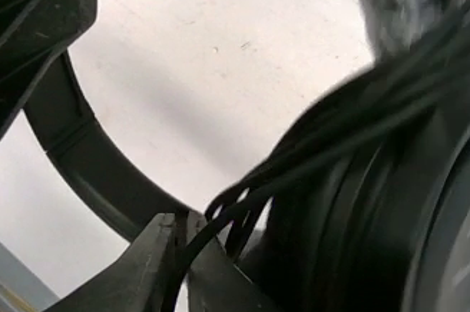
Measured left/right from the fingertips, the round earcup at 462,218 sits 7 cm to the right.
